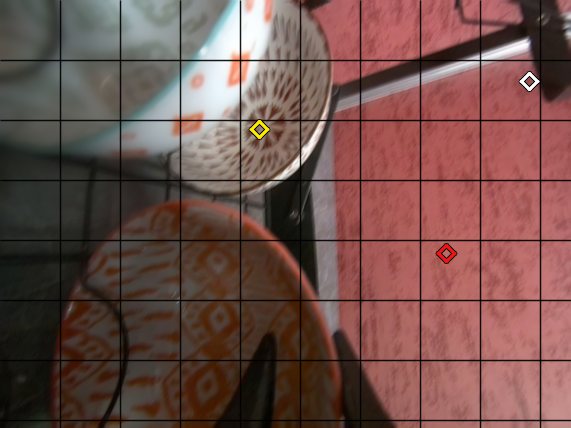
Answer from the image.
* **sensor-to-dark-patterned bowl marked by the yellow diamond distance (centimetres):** 17.9
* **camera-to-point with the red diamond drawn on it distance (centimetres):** 45.4
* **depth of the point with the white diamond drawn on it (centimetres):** 45.1
